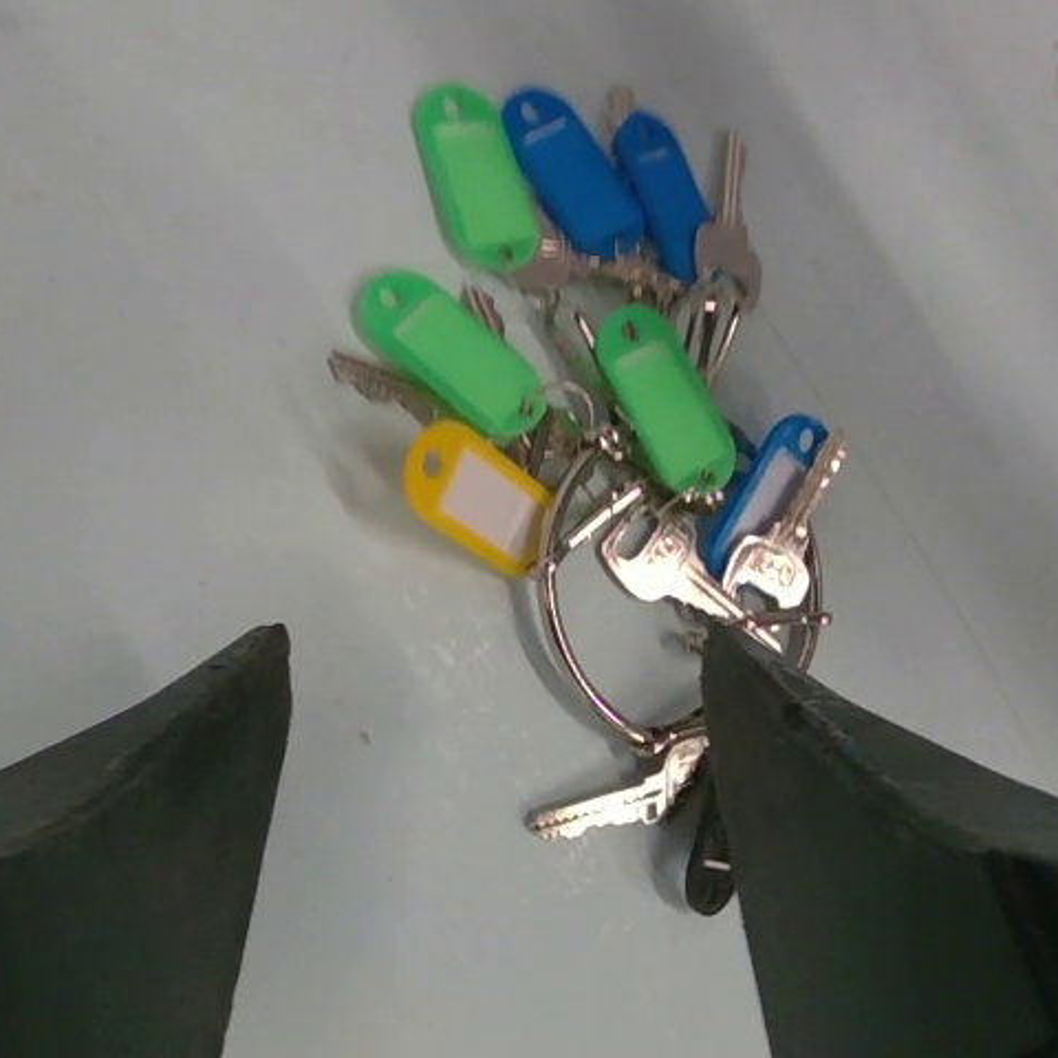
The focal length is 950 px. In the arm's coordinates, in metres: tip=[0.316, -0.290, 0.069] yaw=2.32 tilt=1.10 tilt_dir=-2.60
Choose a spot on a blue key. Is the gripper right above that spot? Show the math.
Blue key: at (585, 197)
Where the gripper would land: (388, 668)
Gap right in the image ~ 0.045 m
Gap up in the image ~ 0.116 m
Image right, in the arm's axes = (cos(yaw), sin(yaw)) = (cos(2.32), sin(2.32)) = (-0.681, 0.732)
Image up, in the arm's axes = (-sin(yaw), cos(yaw)) = (-0.732, -0.681)
Move = gap right * image right + gap up * image up = 0.045 * (-0.681, 0.732) + 0.116 * (-0.732, -0.681) = (-0.116, -0.046) m
New position = tip + move = (0.316, -0.290) + (-0.116, -0.046) = (0.200, -0.336) m
Distance to move = sqrt((-0.116)**2 + (-0.046)**2) = 0.125 m
Lined up (within 0.02 m)? 0.125 >= 0.02, so no
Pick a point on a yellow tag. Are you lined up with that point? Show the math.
Yellow tag: at (474, 497)
Where the gripper would land: (388, 668)
Gap right in the image ~ 0.014 m
Gap up in the image ~ 0.035 m
Image right, in the arm's axes = (cos(yaw), sin(yaw)) = (cos(2.32), sin(2.32)) = (-0.681, 0.732)
Image up, in the arm's axes = (-sin(yaw), cos(yaw)) = (-0.732, -0.681)
Move = gap right * image right + gap up * image up = 0.014 * (-0.681, 0.732) + 0.035 * (-0.732, -0.681) = (-0.035, -0.014) m
New position = tip + move = (0.316, -0.290) + (-0.035, -0.014) = (0.281, -0.304) m
Distance to move = sqrt((-0.035)**2 + (-0.014)**2) = 0.038 m
Lined up (within 0.02 m)? 0.038 >= 0.02, so no
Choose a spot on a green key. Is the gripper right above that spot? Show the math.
Green key: at (682, 430)
Where the gripper would land: (388, 668)
Gap right in the image ~ 0.064 m
Gap up in the image ~ 0.056 m
Image right, in the arm's axes = (cos(yaw), sin(yaw)) = (cos(2.32), sin(2.32)) = (-0.681, 0.732)
Image up, in the arm's axes = (-sin(yaw), cos(yaw)) = (-0.732, -0.681)
Move = gap right * image right + gap up * image up = 0.064 * (-0.681, 0.732) + 0.056 * (-0.732, -0.681) = (-0.085, 0.009) m
New position = tip + move = (0.316, -0.290) + (-0.085, 0.009) = (0.231, -0.281) m
Distance to move = sqrt((-0.085)**2 + 0.009**2) = 0.085 m
Lined up (within 0.02 m)? 0.085 >= 0.02, so no
